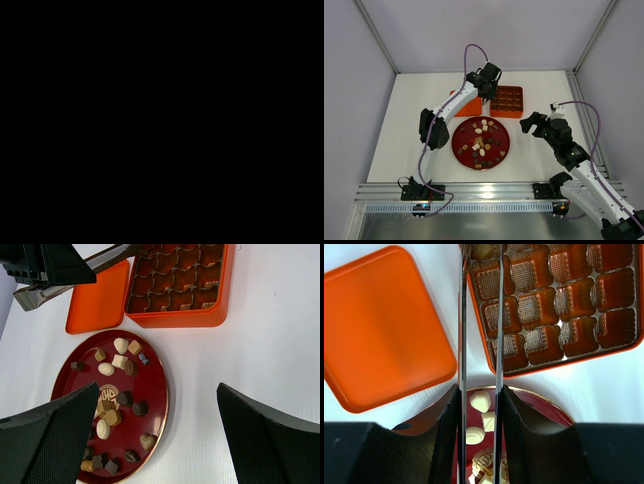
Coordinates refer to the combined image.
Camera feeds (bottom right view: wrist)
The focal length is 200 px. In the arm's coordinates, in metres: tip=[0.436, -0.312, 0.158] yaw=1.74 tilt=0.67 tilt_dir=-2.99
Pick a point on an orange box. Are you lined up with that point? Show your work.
Orange box: at (624, 348)
Spot straight below the gripper: (479, 358)
Offset right in the picture ≈ 0.170 m
Offset up in the picture ≈ 0.021 m
Picture right, in the arm's axes = (cos(yaw), sin(yaw)) = (cos(1.74), sin(1.74)) = (-0.168, 0.986)
Picture up, in the arm's axes = (-sin(yaw), cos(yaw)) = (-0.986, -0.168)
Move = offset right · picture right + offset up · picture up = 0.170 · (-0.168, 0.986) + 0.021 · (-0.986, -0.168) = (-0.049, 0.164) m
Target = tip + move = (0.436, -0.312) + (-0.049, 0.164) = (0.387, -0.148) m
Distance to move = √((-0.049)² + 0.164²) = 0.171 m
Lined up (within 0.02 m)? 0.171 ≥ 0.02, so no
